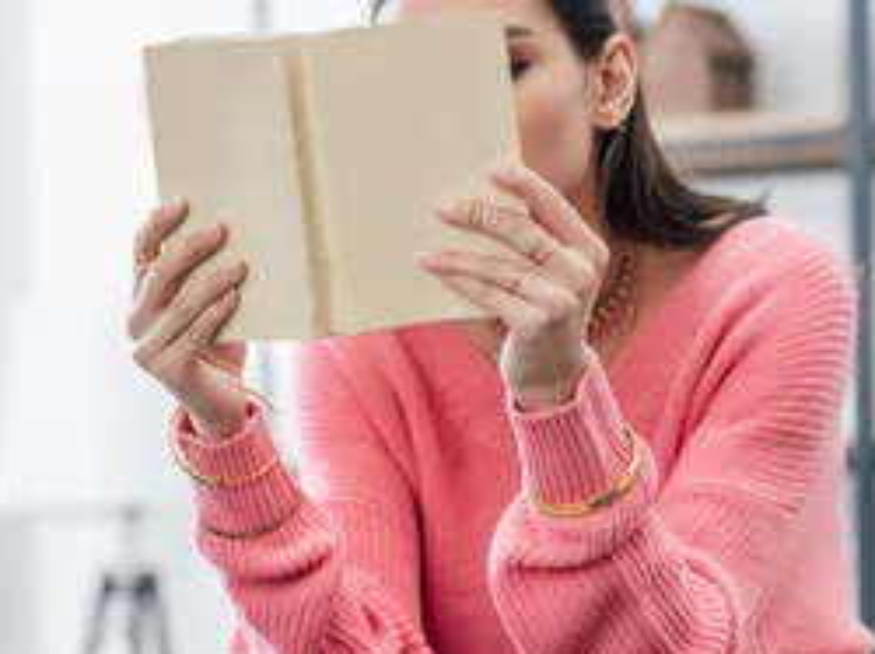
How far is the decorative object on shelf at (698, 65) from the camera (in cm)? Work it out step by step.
Endpoints: (681, 0), (681, 118)
Actual size ≈ 14.4 cm
Size in the image = 118 - 0 = 118 px
Focal length ≈ 3440 px
Distance = focal length · actual size / size in the image = 3440 · 14.4 / 118 = 419.8 cm
